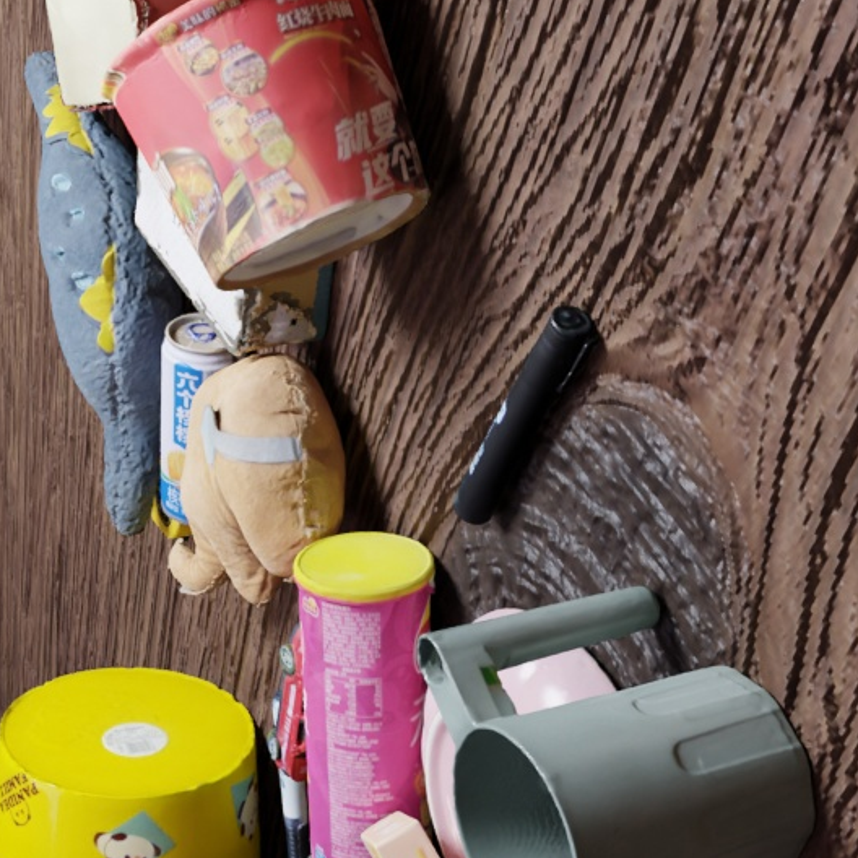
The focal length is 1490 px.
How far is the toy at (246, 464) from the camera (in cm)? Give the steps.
Opposite edges: (255, 357), (255, 605)
Real size: about 14.8 cm
Size in pixels = 605 - 357 = 248 px
Distance = focal length * real size / size in pixels = 1490 * 14.8 / 248 = 88.9 cm
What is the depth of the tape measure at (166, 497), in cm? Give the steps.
Opposite edges: (164, 458), (173, 540)
Real size: about 6.1 cm
Size in pixels = sqrt((173 - 164)^2 + (540 - 458)^2) = 82 px
Distance = focal length * real size / size in pixels = 1490 * 6.1 / 82 = 110.8 cm
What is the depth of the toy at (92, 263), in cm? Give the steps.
Opposite edges: (31, 55), (147, 520)
Real size: about 33.3 cm
Size in pixels = sqrt((147 - 31)^2 + (520 - 55)^2) = 479 px
Distance = focal length * real size / size in pixels = 1490 * 33.3 / 479 = 103.6 cm
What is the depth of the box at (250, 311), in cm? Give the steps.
Opposite edges: (134, 214), (328, 326)
Real size: about 12.9 cm
Size in pixels = sqrt((328 - 134)^2 + (326 - 214)^2) = 224 px
Distance = focal length * real size / size in pixels = 1490 * 12.9 / 224 = 85.8 cm
